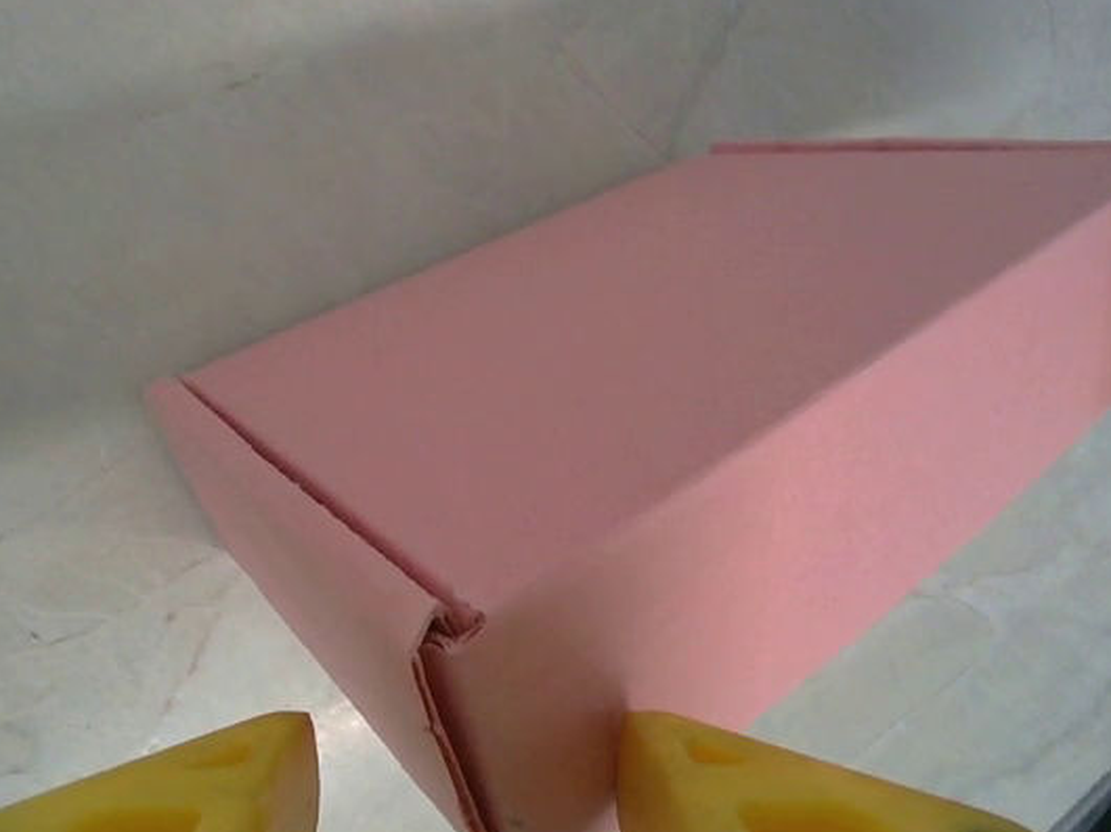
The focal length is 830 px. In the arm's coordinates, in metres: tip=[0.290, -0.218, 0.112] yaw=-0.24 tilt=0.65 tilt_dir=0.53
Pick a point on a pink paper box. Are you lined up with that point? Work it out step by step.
Pink paper box: at (625, 460)
Spot straight below the gripper: (464, 758)
Gap right in the picture ≈ 0.015 m
Gap up in the picture ≈ 0.034 m
Picture right, in the arm's axes = (cos(yaw), sin(yaw)) = (cos(-0.24), sin(-0.24)) = (0.971, -0.238)
Picture up, in the arm's axes = (-sin(yaw), cos(yaw)) = (0.238, 0.971)
Move = gap right × picture right + gap up × picture up = 0.015 × (0.971, -0.238) + 0.034 × (0.238, 0.971) = (0.023, 0.029) m
Target = tip + move = (0.290, -0.218) + (0.023, 0.029) = (0.313, -0.189) m
Length of the move = √(0.023² + 0.029²) = 0.037 m
Lined up (within 0.02 m)? 0.037 ≥ 0.02, so no
